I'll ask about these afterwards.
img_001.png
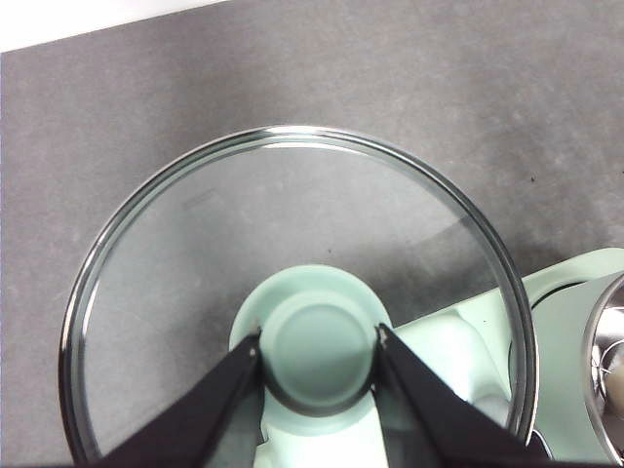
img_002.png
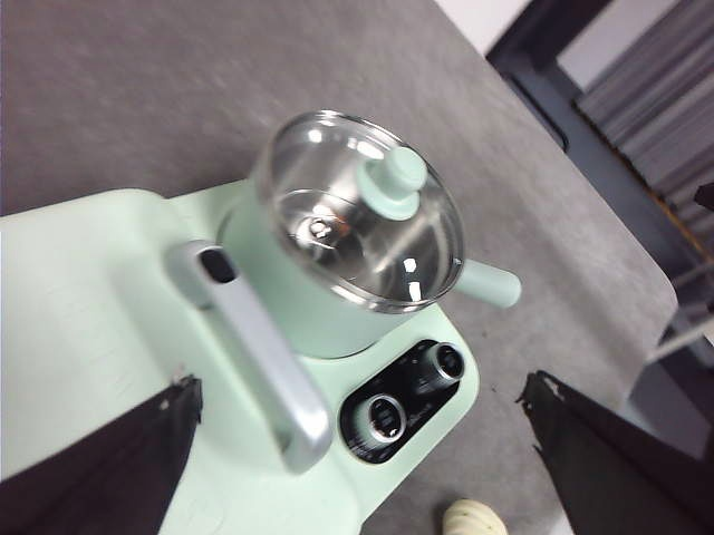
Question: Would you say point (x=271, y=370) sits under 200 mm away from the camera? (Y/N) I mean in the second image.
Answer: N

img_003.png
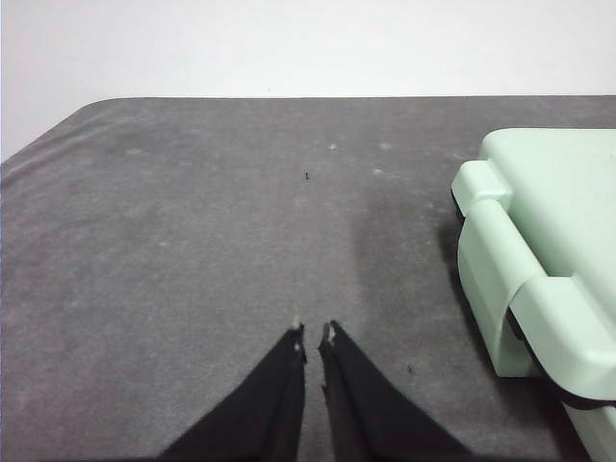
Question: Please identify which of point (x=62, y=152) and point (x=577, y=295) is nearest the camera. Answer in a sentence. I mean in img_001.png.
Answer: Looking at point (x=62, y=152) and point (x=577, y=295), the camera sits closer to point (x=577, y=295).

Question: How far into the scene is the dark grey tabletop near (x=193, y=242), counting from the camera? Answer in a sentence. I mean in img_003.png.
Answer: The distance between the camera and the dark grey tabletop near (x=193, y=242) comes out to 357 mm.

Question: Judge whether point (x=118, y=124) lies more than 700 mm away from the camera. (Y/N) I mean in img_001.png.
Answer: N

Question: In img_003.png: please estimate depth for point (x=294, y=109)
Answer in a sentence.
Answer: The range from the camera to point (x=294, y=109) is 641 mm.

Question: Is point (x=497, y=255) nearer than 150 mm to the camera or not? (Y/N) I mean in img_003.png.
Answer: N

